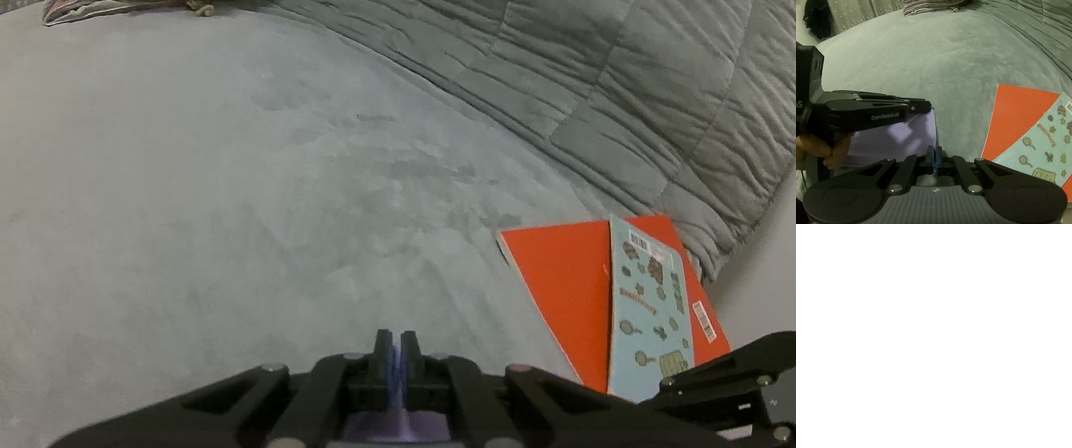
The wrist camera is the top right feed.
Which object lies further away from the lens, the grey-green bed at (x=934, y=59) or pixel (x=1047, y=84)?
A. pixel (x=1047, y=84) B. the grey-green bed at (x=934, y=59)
B
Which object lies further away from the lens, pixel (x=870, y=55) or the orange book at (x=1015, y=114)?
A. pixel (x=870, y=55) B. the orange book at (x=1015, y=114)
A
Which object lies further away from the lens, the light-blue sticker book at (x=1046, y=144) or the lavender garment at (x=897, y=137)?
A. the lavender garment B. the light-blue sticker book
A
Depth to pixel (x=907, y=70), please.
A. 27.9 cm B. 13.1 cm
A
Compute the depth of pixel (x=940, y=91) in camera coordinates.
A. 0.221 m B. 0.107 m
A
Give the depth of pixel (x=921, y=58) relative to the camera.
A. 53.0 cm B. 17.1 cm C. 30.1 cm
C
